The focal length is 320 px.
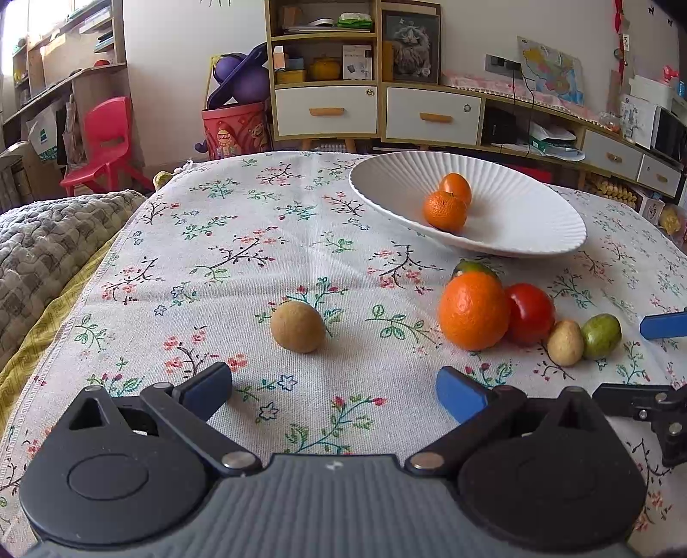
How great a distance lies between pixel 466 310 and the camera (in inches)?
5.89

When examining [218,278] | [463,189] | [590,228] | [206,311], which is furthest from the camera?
[590,228]

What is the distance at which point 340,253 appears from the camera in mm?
232

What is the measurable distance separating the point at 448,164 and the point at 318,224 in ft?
0.562

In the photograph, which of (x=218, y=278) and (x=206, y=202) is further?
(x=206, y=202)

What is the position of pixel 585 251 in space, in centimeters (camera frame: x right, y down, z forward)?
(25.9, -4.3, 25.4)

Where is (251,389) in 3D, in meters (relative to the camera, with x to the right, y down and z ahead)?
(-0.040, 0.047, 0.148)

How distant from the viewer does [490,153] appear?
112.8cm

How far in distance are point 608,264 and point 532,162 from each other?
1.211 meters

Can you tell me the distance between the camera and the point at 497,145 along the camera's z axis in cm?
106.1

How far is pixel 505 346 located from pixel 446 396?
0.210 feet

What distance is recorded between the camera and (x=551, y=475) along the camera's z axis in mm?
45

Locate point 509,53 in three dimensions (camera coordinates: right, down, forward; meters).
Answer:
(0.793, -1.087, 0.968)

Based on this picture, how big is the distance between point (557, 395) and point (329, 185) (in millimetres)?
299

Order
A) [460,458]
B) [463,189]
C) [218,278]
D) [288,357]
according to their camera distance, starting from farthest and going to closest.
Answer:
[463,189] → [218,278] → [288,357] → [460,458]

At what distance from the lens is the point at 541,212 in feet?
0.821

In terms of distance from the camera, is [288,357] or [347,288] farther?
[347,288]

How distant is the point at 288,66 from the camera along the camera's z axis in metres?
0.942

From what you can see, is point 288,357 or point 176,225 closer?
point 288,357

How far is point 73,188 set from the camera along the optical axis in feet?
3.108

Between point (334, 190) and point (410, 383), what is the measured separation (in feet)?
0.799

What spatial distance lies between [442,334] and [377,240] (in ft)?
0.322

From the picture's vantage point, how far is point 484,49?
0.981 metres
